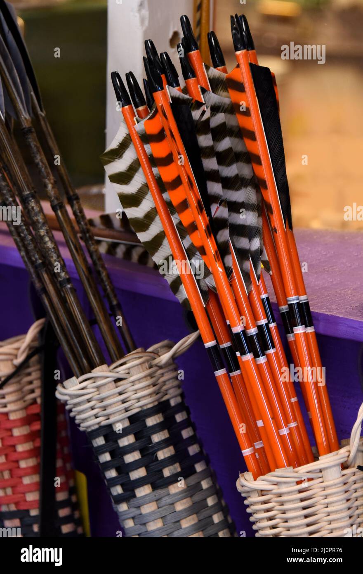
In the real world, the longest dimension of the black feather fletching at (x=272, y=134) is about 11.2 cm.
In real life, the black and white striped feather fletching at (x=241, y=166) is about 14.4 cm long.
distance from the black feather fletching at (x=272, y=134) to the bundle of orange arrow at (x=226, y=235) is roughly 7.6 cm
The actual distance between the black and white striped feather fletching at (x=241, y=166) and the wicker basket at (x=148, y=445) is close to 21.2 cm.
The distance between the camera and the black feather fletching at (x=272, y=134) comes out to 62.0 cm.
